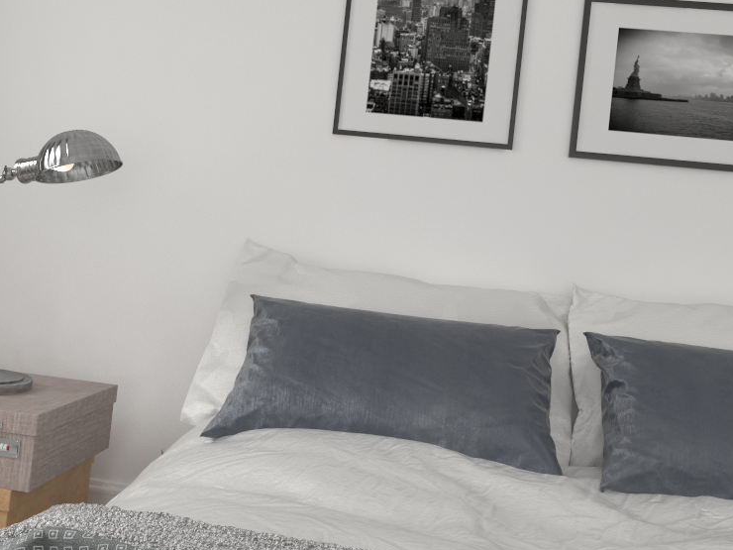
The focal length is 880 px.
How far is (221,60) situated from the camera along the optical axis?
2718 millimetres

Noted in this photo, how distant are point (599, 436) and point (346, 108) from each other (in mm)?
1206

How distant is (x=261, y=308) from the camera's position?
2.30 meters

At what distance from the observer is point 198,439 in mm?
2068

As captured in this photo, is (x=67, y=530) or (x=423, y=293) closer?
(x=67, y=530)

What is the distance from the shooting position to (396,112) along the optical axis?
2668 mm

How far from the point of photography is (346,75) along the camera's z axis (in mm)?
2678

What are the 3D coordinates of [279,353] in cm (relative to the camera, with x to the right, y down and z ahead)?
(-21, 19, 211)

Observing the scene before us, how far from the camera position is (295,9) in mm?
2696

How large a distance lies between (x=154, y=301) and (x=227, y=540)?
155 cm

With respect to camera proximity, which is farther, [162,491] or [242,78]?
[242,78]

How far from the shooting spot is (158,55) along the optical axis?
2.74 metres

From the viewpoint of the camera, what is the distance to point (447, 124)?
266 cm

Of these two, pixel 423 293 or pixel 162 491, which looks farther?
pixel 423 293

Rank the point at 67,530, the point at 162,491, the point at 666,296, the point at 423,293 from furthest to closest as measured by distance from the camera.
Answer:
the point at 666,296
the point at 423,293
the point at 162,491
the point at 67,530

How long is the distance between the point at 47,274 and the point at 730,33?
221cm

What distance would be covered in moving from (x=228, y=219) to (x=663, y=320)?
130cm

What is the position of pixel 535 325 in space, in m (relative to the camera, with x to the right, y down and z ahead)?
(0.46, 0.14, 2.43)

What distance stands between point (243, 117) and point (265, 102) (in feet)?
0.28

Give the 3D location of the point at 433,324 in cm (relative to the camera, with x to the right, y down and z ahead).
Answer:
(17, 12, 221)

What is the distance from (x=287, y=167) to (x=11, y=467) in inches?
46.4

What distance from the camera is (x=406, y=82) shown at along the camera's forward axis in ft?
8.74

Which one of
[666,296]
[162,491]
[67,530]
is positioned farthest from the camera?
[666,296]
